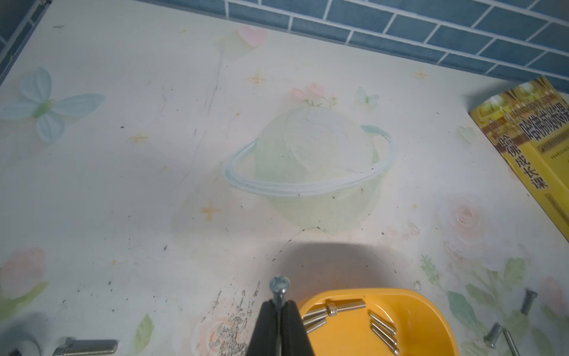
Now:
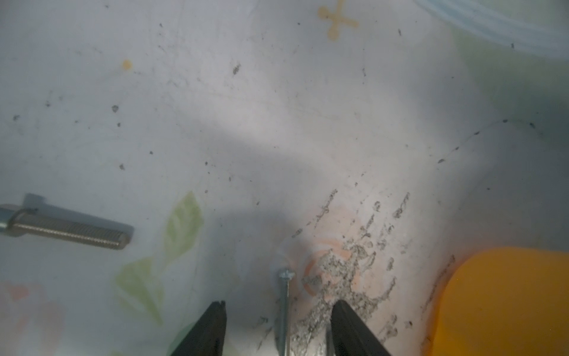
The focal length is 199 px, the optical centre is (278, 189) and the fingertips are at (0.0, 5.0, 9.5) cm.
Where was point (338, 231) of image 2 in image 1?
[225, 312]
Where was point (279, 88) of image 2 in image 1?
[186, 250]
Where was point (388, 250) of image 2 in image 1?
[253, 315]
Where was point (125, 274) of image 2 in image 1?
out of view
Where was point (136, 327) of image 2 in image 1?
out of view
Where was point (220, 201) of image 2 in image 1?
[162, 314]
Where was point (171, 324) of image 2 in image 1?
out of view
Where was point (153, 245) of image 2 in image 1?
[129, 347]
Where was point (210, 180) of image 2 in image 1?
[156, 304]
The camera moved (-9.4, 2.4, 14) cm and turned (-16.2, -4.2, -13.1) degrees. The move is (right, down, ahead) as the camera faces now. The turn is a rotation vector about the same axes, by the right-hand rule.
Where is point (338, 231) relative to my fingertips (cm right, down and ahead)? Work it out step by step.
In image 1: (225, 312)
Lens distortion: small
Without the rotation = (225, 312) rotated by (16.2, 4.2, 13.1) degrees = (228, 232)
Parallax in x = 228 - 338 = -110 px
Pixels from centre = 228 - 278 = -50 px
Depth = (focal length * move right - pixels from centre * move ahead) / parallax = (199 * (-9.4) - (-50) * 14) / (-110) = (-1870.6 - (-700)) / (-110) = -1170.6 / (-110) = 10.6 cm
Right of the camera = (x - centre x) * depth / focal length = (338 - 278) * 10.6 / 199 = 3.2 cm
Down from the camera = (y - centre y) * depth / focal length = (231 - 189) * 10.6 / 199 = 2.2 cm
Offset = (right, down, depth) - fingertips = (3.2, 2.2, 10.6) - (0.0, 5.0, 9.5) = (3.2, -2.8, 1.1) cm
If I closed now, would that point be between the fingertips? no
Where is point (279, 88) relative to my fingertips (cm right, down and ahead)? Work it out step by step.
In image 1: (186, 250)
Lens distortion: small, but non-square pixels can throw off triangulation
Estimated depth: about 10.6 cm
Right of the camera: about 0.0 cm
Down from the camera: about -5.1 cm
Offset = (right, down, depth) - fingertips = (0.0, -5.1, 10.6) - (0.0, 5.0, 9.5) = (0.0, -10.1, 1.1) cm
If I closed now, would that point be between the fingertips? no
